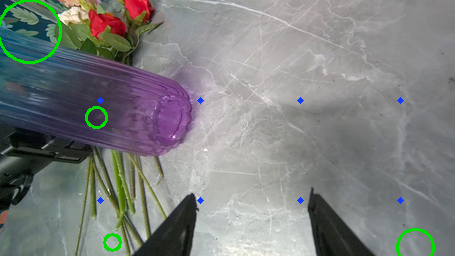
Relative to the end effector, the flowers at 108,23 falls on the left.
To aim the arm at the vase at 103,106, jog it 142 mm left and 14 mm up.
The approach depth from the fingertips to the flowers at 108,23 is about 313 mm.
